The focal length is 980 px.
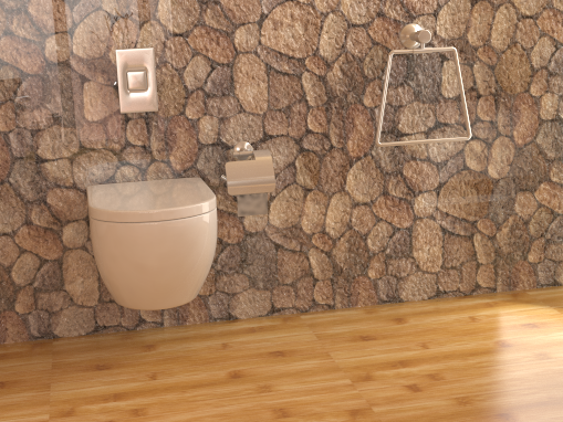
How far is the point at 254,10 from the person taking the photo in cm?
314

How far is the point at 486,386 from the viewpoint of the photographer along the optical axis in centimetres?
268

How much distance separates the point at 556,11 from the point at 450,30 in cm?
38

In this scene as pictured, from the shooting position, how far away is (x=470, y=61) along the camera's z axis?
3.33m

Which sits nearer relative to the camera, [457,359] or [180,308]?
[457,359]

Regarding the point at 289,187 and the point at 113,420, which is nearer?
the point at 113,420

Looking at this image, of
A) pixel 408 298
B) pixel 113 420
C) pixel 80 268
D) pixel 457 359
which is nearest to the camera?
pixel 113 420

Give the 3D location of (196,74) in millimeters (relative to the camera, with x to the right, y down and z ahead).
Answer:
(-273, -436, 3142)

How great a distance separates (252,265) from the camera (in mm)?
3300

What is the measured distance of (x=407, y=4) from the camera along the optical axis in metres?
3.24

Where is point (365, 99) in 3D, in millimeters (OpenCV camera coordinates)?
(279, -369, 3274)

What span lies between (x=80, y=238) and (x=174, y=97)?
55cm

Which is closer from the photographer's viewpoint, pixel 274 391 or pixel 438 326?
pixel 274 391

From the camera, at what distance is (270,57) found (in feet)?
10.4

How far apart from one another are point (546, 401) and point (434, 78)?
3.99ft

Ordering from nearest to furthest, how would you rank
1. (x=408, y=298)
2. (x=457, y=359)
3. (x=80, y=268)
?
(x=457, y=359) → (x=80, y=268) → (x=408, y=298)

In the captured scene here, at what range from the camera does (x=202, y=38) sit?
3126 millimetres

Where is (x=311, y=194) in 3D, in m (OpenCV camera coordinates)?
(0.10, -0.05, 3.30)

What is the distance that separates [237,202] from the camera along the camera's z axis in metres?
3.25

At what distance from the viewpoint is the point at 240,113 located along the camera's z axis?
3194 millimetres

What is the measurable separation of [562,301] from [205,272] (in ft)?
4.30

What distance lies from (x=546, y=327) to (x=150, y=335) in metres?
1.28

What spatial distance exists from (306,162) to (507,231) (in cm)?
77
